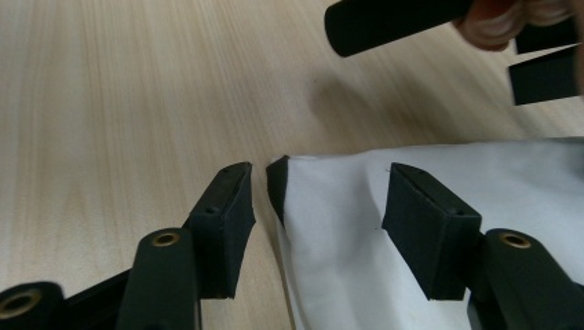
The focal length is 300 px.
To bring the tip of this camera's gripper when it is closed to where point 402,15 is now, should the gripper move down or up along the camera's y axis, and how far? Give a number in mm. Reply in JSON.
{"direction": "up", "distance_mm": 61}

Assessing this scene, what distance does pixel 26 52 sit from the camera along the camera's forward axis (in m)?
0.151

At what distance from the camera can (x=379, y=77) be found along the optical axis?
0.160m

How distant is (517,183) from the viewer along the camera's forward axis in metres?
0.130

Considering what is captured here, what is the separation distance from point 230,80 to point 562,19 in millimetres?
129

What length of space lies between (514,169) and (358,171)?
0.242 ft

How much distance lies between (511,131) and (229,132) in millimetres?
141

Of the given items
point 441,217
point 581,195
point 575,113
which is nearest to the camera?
point 441,217

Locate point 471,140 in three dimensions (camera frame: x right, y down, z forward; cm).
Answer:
(8.9, -1.2, 14.6)

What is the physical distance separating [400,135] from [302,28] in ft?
0.274

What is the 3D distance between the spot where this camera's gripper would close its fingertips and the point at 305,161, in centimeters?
1.9

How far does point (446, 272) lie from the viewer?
0.069 metres

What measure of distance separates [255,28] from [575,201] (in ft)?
0.571

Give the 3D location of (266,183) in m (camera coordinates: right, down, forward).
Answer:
(-0.011, 0.008, 0.130)

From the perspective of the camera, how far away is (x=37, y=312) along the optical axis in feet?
0.157

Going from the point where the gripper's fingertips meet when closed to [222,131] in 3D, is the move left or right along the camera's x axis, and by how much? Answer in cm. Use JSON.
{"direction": "left", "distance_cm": 4.1}

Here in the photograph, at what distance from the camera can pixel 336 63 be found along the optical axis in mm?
162

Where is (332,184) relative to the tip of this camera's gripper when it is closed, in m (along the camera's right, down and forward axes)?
(0.008, 0.002, 0.013)

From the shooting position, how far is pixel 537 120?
0.155 m

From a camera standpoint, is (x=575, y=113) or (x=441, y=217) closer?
(x=441, y=217)

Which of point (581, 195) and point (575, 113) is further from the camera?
point (575, 113)

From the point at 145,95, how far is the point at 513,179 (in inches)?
6.84

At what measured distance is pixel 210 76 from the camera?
0.152 m

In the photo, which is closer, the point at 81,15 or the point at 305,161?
the point at 305,161

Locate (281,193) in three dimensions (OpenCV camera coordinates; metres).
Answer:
(-0.004, 0.012, 0.122)

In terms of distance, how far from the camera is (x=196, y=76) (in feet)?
0.497

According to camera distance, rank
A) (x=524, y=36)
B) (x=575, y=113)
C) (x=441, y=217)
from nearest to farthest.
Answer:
(x=441, y=217) → (x=524, y=36) → (x=575, y=113)
